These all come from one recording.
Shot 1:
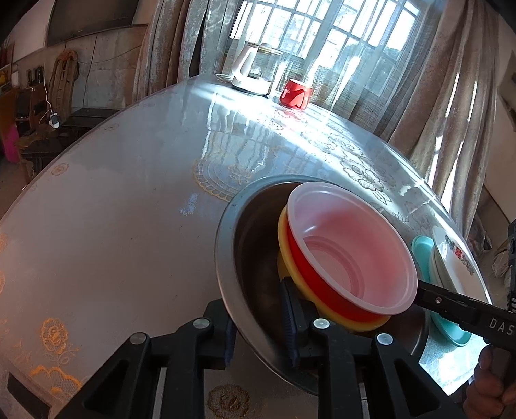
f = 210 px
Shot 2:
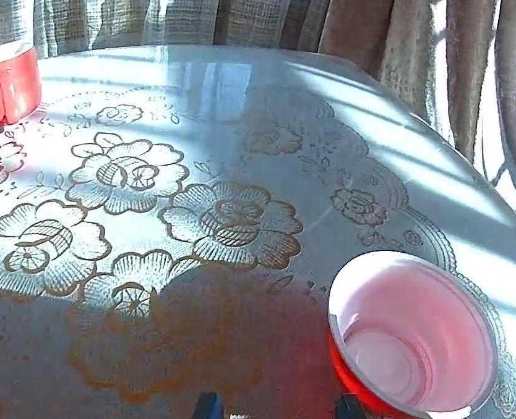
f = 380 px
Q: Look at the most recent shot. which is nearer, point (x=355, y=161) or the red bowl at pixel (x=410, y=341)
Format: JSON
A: {"estimate": "red bowl at pixel (x=410, y=341)"}
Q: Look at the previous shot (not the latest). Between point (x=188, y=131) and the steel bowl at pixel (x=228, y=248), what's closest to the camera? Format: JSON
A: {"estimate": "steel bowl at pixel (x=228, y=248)"}
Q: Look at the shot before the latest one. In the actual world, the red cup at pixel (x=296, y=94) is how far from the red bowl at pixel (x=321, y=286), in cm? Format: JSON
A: {"estimate_cm": 60.7}
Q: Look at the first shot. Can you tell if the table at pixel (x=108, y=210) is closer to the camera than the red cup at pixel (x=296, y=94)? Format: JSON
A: {"estimate": true}
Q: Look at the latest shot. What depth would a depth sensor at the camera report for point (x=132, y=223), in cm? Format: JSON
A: {"estimate_cm": 29.0}
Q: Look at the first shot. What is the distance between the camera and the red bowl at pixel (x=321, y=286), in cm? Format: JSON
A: {"estimate_cm": 9.5}
